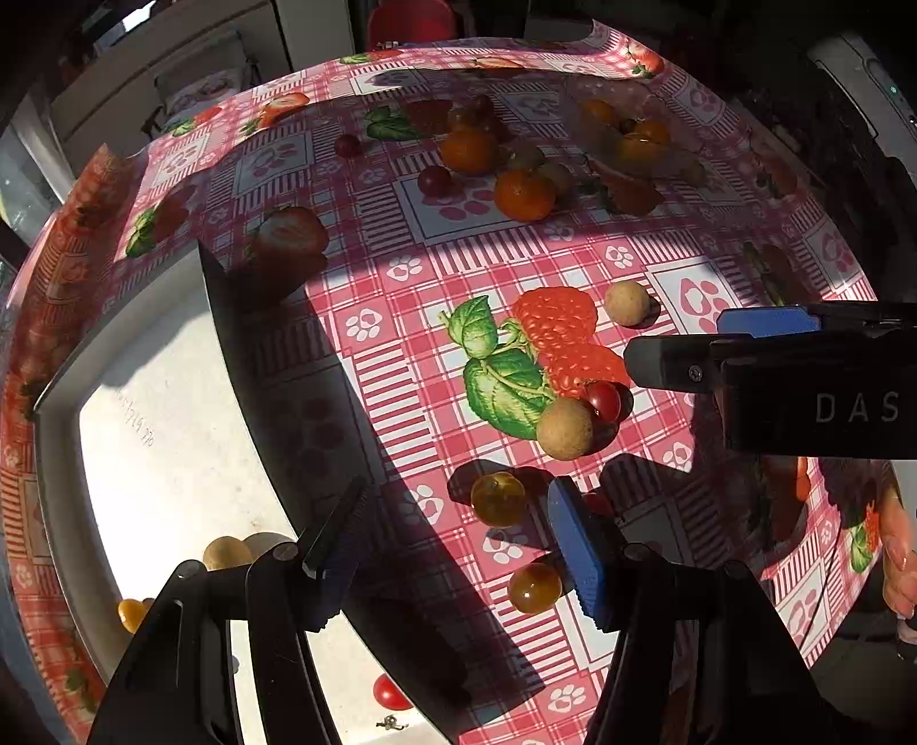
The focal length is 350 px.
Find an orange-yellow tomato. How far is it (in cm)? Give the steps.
Pixel: (498, 495)
Endpoints: (471, 499), (526, 499)
Size in the image = 526 - 471 = 55 px
True size ~ 2.2 cm
Depth = focal length * true size / size in the image = 350 * 2.2 / 55 = 14.0 cm
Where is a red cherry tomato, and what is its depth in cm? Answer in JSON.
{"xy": [600, 394], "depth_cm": 14.9}
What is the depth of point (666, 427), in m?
0.162
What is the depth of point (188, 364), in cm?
16.1
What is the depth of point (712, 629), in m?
0.050
